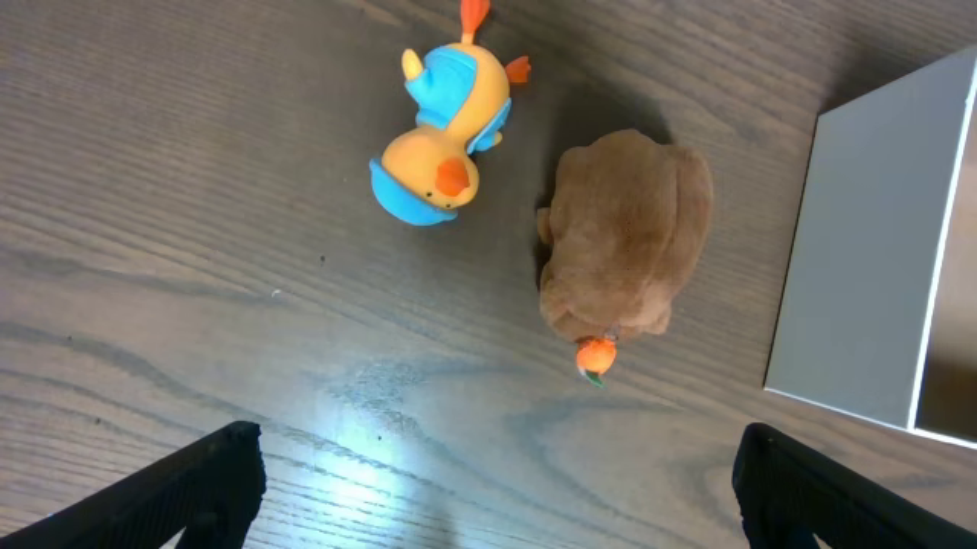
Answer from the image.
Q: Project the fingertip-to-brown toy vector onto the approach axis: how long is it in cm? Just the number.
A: 14.3
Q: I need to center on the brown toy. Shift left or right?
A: right
